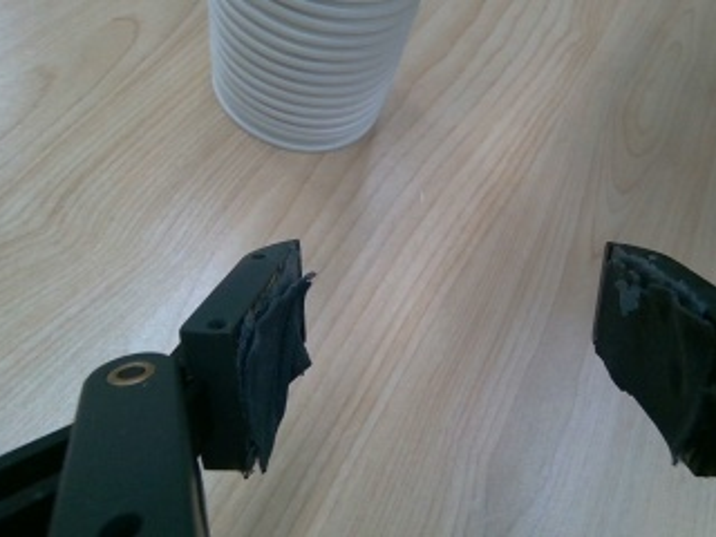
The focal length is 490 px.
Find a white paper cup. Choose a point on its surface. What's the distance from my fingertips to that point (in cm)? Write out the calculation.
Where the fingertips would meet: pixel (445, 277), depth ≈ 11.2 cm
White paper cup: pixel (305, 52), depth ≈ 15.5 cm
Ahead = object depth - fingertip depth = 15.5 - 11.2 = 4.3 cm
Right of the fingertips ≈ -4.1 cm
Down from the fingertips ≈ -7.1 cm
Distance = √(ahead² + right² + down²) = √(4.3² + (-4.1)² + (-7.1)²) = 9.3 cm
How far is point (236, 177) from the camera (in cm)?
18.4
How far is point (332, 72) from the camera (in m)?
0.16
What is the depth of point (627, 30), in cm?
30.8
